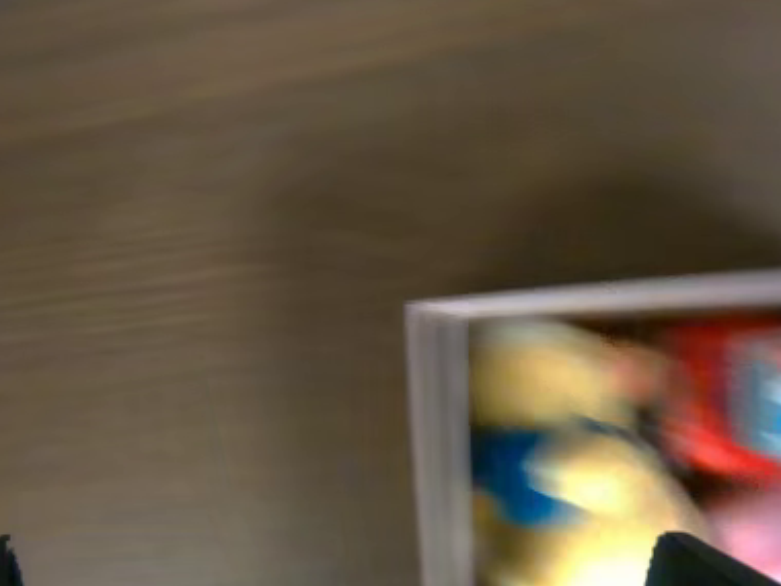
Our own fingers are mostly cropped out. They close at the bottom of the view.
**What direction, left or right, puts the gripper in line with the yellow plush duck?**
right

**How far is it, along the gripper's heading, from the fingertips to the yellow plush duck (centimeters)? No need to be exact. Just the number.**
11

